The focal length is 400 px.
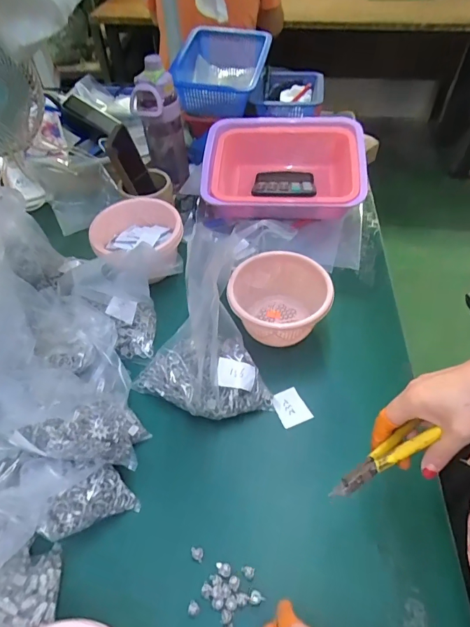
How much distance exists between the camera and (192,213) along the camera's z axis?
81.9 centimetres

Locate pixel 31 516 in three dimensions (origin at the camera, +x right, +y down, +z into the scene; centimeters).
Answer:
(-20.8, 20.7, 41.3)

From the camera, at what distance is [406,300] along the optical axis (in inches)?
79.81

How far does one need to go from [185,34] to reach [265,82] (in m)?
0.262

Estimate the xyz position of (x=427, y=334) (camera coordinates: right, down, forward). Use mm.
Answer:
(973, 104, 2041)

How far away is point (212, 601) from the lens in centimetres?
42.0

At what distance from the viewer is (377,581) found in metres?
0.432

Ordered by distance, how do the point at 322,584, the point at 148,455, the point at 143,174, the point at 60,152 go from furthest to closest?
the point at 60,152
the point at 143,174
the point at 148,455
the point at 322,584

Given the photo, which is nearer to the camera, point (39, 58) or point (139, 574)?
point (139, 574)

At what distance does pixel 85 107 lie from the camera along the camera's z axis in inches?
36.50

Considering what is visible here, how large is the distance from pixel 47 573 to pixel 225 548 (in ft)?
0.618

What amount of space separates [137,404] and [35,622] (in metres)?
0.260

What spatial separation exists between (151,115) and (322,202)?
1.146 feet

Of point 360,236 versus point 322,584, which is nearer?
point 322,584

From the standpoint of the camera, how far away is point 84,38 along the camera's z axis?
2.014 metres

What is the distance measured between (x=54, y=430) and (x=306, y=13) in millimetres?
2269

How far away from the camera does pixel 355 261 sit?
757 millimetres

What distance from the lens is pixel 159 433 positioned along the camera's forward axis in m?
0.549

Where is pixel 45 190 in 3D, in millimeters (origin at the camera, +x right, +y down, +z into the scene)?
(-410, -266, 876)

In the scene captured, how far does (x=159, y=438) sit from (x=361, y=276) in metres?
0.446

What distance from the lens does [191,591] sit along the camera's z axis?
0.428m

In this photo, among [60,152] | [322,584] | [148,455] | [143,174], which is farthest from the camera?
[60,152]
